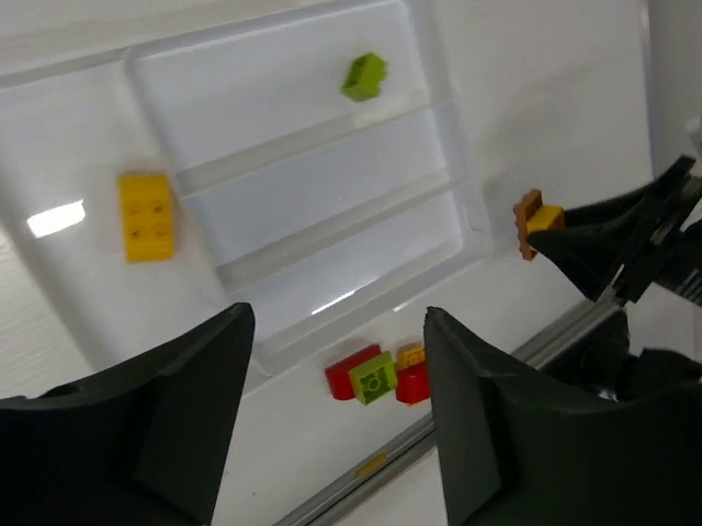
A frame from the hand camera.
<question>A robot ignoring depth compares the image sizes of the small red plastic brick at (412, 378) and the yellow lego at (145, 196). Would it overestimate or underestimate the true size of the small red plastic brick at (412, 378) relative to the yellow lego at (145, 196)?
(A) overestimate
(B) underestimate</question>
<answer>(B) underestimate</answer>
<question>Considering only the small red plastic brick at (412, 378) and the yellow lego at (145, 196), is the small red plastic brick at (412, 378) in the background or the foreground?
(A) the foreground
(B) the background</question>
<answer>(B) the background</answer>
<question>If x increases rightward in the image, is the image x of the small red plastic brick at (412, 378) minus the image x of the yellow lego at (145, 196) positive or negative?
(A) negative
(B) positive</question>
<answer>(B) positive</answer>
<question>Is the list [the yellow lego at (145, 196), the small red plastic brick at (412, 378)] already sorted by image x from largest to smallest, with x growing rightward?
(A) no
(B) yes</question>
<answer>(A) no</answer>
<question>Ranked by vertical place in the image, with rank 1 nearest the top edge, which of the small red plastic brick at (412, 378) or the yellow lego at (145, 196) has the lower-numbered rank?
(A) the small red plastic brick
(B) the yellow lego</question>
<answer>(B) the yellow lego</answer>
